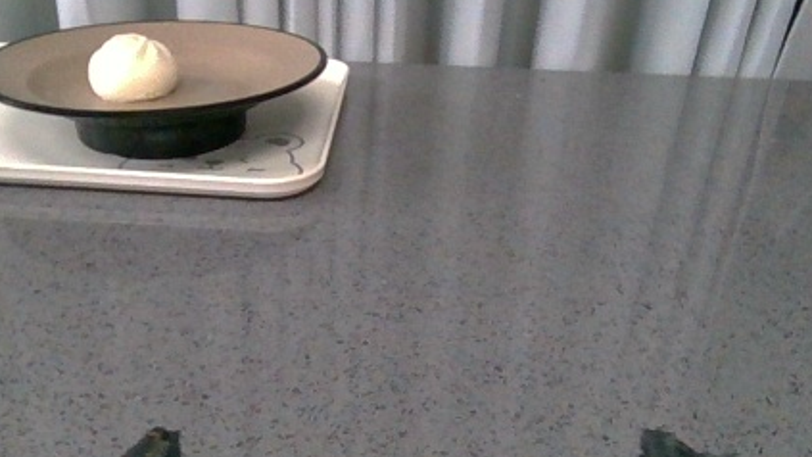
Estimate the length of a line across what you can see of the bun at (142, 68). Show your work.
Physical span ≈ 5.7 cm
Edge pixels: (89, 68), (177, 68)
Span in pixels = 177 - 89 = 88 px
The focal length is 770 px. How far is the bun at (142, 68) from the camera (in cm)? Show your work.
Distance from the camera = focal length * physical span / span in pixels = 770 * 5.7 / 88 = 49.9 cm
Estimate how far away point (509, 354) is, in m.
0.315
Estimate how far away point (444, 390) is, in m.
0.294
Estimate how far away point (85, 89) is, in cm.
51.8
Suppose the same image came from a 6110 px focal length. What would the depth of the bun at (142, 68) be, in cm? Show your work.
Distance from the camera = focal length * physical span / span in pixels = 6110 * 5.7 / 88 = 395.8 cm
